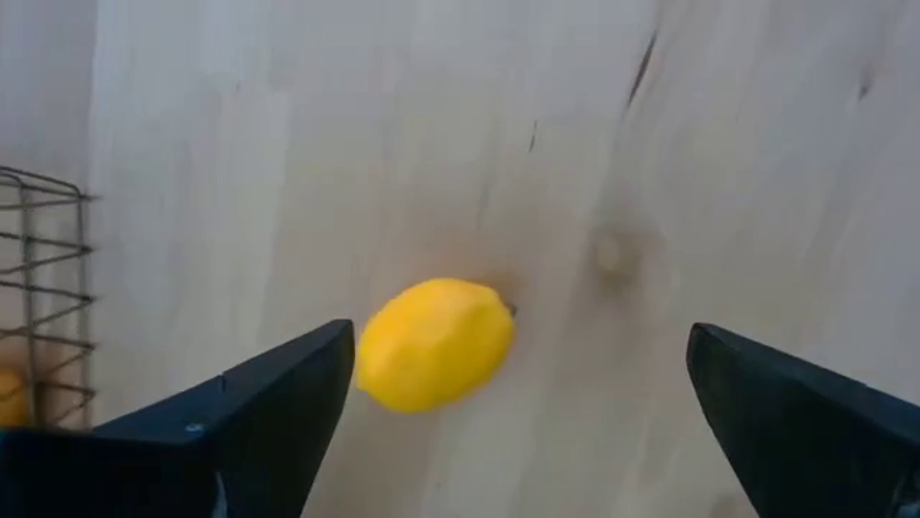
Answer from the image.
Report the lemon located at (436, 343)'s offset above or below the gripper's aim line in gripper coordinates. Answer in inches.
down: 1.3 inches
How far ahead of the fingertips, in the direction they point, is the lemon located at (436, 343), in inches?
around 2.3 inches
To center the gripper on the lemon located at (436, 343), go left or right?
left
